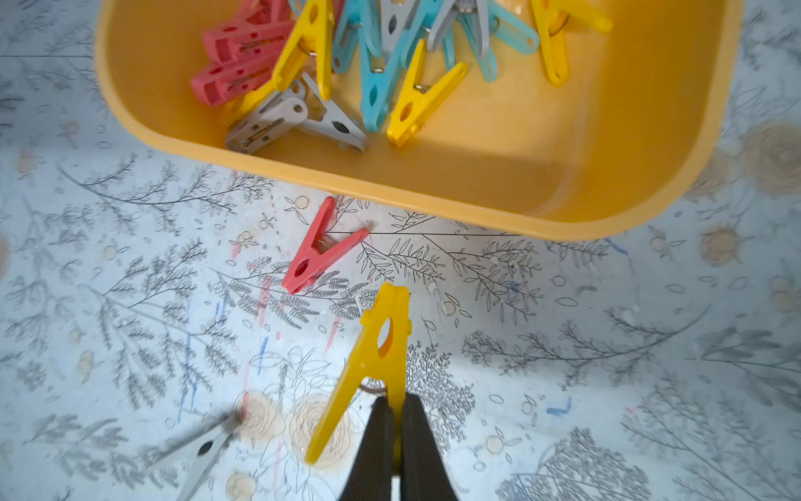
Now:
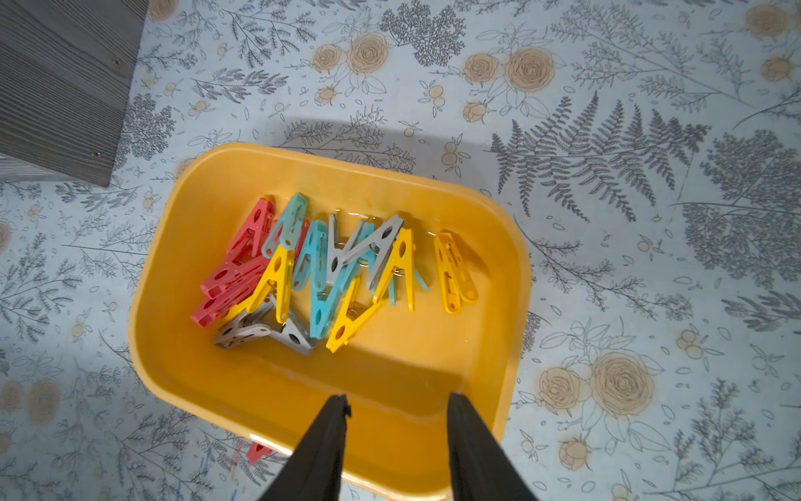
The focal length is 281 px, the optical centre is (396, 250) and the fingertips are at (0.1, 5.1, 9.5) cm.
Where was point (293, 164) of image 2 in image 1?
out of view
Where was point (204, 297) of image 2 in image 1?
[208, 60]
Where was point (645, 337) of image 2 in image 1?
out of view
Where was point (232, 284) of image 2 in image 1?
[247, 50]
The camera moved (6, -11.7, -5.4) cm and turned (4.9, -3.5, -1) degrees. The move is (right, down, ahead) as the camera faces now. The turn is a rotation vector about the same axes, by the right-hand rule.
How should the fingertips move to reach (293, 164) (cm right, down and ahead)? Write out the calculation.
Same point in image 1: out of view, so can't triangulate
Depth ≈ 19.8 cm
Right of the camera ≈ -7.2 cm
Down from the camera ≈ -5.6 cm
Offset = (right, down, depth) - fingertips = (-7.2, -5.6, 19.8) - (0.1, 5.1, 9.5) = (-7.3, -10.7, 10.3) cm
Would closing now pinch that exact spot? no
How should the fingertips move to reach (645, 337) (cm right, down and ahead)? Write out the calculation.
Same point in image 1: out of view, so can't triangulate
Depth ≈ 19.8 cm
Right of the camera ≈ 17.6 cm
Down from the camera ≈ 5.7 cm
Offset = (right, down, depth) - fingertips = (17.6, 5.7, 19.8) - (0.1, 5.1, 9.5) = (17.5, 0.6, 10.3) cm
Would closing now pinch that exact spot? no
